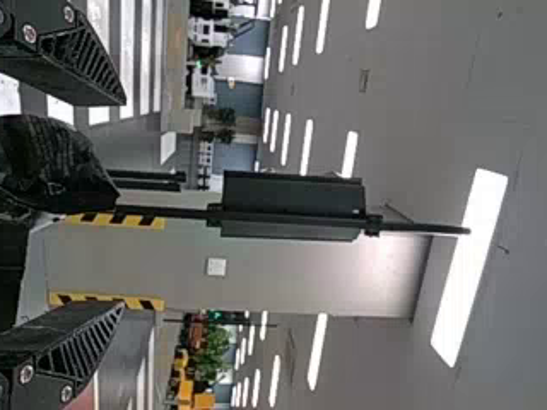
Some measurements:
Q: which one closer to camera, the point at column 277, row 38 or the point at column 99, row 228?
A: The point at column 99, row 228.
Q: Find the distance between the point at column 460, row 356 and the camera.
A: 224 cm.
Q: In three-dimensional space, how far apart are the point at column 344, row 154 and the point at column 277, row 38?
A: 532 cm.
